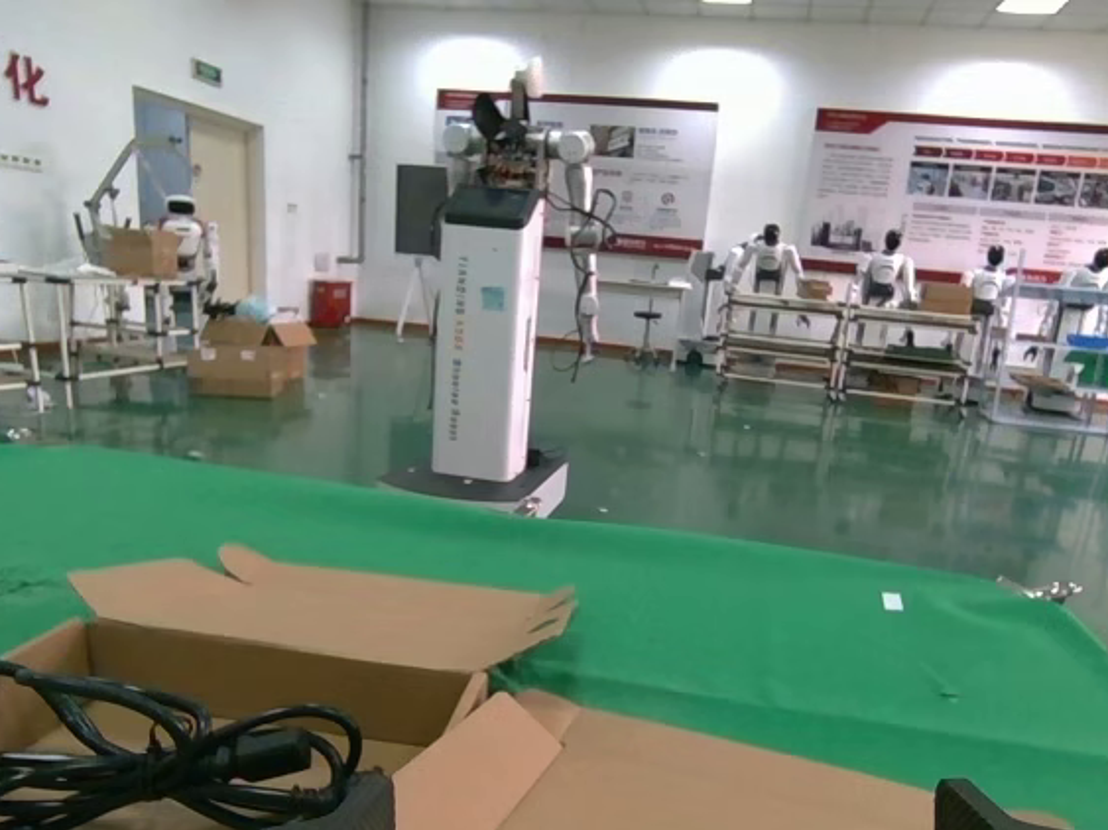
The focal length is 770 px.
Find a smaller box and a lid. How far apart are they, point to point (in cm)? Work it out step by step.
Smaller box: at (136, 254), depth ≈ 467.3 cm
Lid: at (372, 618), depth ≈ 55.0 cm
Offset across the image ≈ 307.8 cm
Depth offset = 467.3 − 55.0 = 412.3 cm
Straight-line distance = √(offset across the image² + depth offset²) = √(307.8² + 412.3²) = 514.5 cm
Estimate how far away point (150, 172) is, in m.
5.33
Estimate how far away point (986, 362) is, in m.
5.94
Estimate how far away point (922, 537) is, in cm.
332.7
